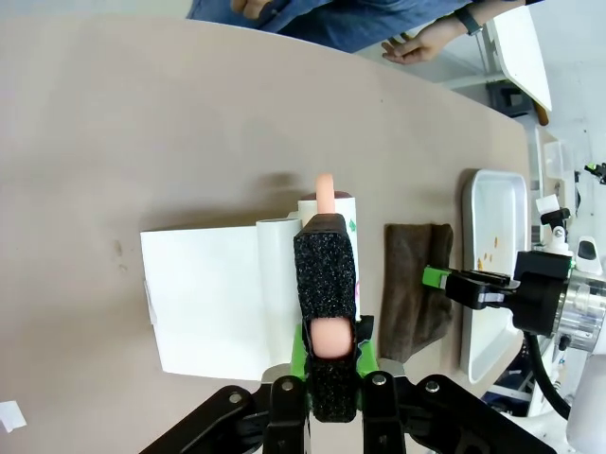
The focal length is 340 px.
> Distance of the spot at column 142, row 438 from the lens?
About 212 mm.
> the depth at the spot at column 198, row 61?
About 232 mm.
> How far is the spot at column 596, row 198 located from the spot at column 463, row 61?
About 1899 mm.
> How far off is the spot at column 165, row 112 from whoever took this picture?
About 220 mm.
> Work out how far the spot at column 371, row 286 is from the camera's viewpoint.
About 358 mm.
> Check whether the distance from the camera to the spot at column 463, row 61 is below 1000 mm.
No.
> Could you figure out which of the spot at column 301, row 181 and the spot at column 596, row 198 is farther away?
The spot at column 596, row 198.
